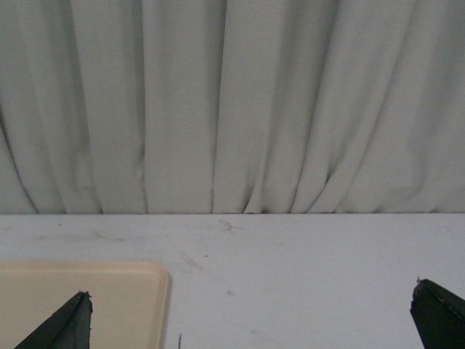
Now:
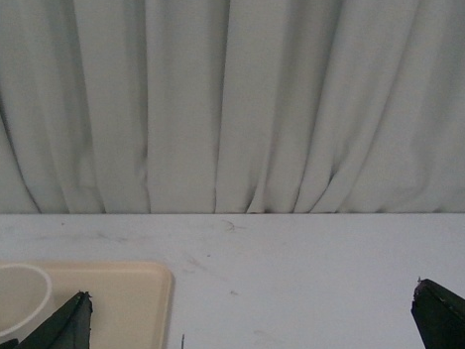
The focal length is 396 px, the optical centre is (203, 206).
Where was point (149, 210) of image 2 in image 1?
[146, 211]
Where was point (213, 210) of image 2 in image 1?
[211, 210]
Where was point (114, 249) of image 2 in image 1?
[111, 249]
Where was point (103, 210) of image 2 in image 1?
[101, 211]
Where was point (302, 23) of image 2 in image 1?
[299, 24]
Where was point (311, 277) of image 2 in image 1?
[308, 277]
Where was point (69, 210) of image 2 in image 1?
[67, 211]
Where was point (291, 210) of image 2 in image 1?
[289, 210]
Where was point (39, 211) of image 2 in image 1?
[36, 212]
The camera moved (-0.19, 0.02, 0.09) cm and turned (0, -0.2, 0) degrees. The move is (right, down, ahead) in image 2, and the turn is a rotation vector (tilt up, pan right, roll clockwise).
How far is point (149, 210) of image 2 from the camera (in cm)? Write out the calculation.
Match in image 1: (146, 211)
Lens distortion: small
Corrected for the turn = (146, 211) rotated by (0, 0.2, 0) degrees = (147, 211)
Disparity in x = 147 - 149 = -2 px, too small to triangulate
Depth by eye ≈ 61.8 cm
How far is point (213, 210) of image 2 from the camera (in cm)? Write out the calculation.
Match in image 1: (211, 210)
Lens distortion: small
Corrected for the turn = (211, 210) rotated by (0, 0.2, 0) degrees = (212, 210)
Disparity in x = 212 - 213 = -1 px, too small to triangulate
Depth by eye ≈ 61.7 cm
